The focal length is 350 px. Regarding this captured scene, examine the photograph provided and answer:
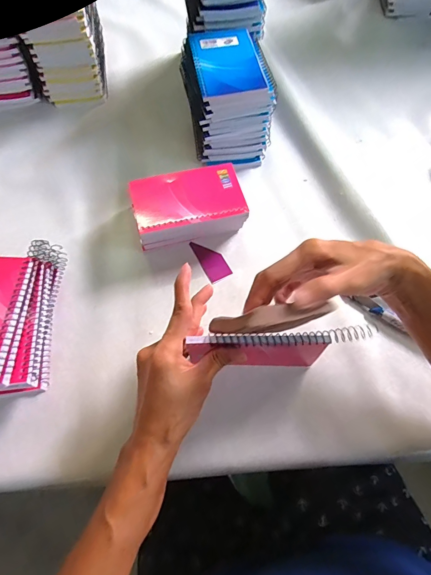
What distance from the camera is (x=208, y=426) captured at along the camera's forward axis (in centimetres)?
35.9

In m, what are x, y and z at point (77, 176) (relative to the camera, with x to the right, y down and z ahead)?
(-0.206, -0.166, 0.519)

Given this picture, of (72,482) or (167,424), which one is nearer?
(167,424)

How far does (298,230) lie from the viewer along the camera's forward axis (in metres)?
0.483

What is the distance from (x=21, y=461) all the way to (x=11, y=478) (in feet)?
0.052

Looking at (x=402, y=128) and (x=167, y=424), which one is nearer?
(x=167, y=424)

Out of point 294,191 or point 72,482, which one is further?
point 294,191

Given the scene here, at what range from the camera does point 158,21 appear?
705 mm

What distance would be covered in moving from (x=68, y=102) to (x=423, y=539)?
843mm

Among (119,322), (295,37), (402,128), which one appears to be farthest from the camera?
(295,37)

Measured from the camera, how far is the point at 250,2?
1.566 ft

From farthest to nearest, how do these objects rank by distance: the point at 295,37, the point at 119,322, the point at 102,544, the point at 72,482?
the point at 295,37, the point at 119,322, the point at 72,482, the point at 102,544

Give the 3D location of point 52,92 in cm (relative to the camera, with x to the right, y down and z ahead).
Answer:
(-26.7, -32.0, 57.2)

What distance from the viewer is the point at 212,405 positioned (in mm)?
366

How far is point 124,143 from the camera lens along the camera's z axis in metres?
0.542

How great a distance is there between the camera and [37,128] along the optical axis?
56.1 centimetres

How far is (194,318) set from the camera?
333mm

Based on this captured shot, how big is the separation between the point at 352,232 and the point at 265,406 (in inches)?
10.28

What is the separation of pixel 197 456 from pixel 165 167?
403mm

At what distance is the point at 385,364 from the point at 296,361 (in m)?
0.098

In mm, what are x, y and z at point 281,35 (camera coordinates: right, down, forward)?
(129, -497, 687)

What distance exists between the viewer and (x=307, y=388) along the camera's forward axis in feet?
1.226

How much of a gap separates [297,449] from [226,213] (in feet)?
0.881
